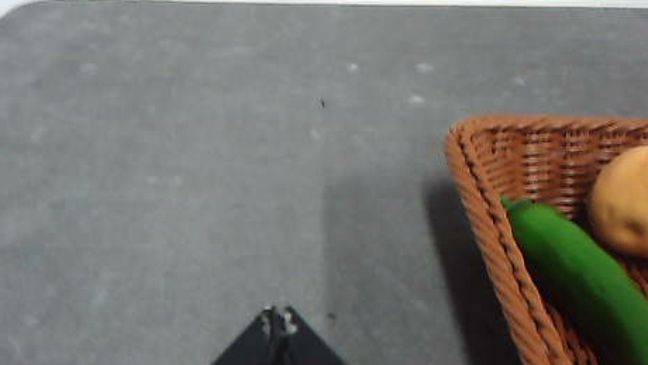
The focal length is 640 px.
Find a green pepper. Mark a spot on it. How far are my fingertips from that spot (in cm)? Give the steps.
Where the fingertips would meet: pixel (278, 328), depth ~ 13.3 cm
Green pepper: pixel (572, 269), depth ~ 28.0 cm
Forward = object depth - fingertip depth = 28.0 - 13.3 = 14.7 cm
Right of the fingertips ~ 12.8 cm
Down from the fingertips ~ 0.4 cm
Total distance = sqrt(forward**2 + right**2 + down**2) = sqrt(14.7**2 + 12.8**2 + 0.4**2) = 19.5 cm
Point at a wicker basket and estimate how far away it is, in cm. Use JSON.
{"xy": [541, 157], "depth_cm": 35.5}
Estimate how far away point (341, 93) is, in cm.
53.2
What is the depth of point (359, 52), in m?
0.613
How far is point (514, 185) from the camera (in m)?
0.355
